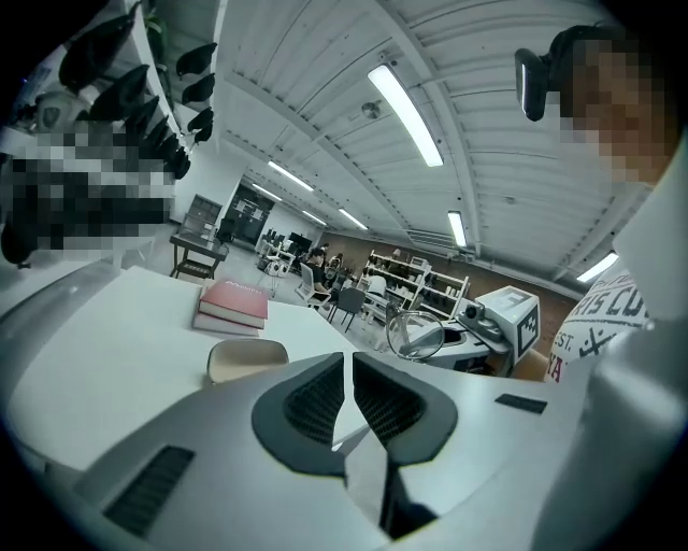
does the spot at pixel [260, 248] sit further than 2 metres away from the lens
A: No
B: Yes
B
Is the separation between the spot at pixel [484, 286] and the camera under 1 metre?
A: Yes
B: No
B
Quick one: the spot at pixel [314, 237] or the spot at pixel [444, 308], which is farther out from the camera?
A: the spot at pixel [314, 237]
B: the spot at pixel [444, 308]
A
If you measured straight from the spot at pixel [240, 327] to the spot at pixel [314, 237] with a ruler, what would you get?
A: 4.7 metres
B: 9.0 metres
A
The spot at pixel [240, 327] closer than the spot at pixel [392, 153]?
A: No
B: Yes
B
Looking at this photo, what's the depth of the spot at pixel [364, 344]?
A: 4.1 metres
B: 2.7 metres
B
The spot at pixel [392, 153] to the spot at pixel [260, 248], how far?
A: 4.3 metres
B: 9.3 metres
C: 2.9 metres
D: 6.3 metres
A
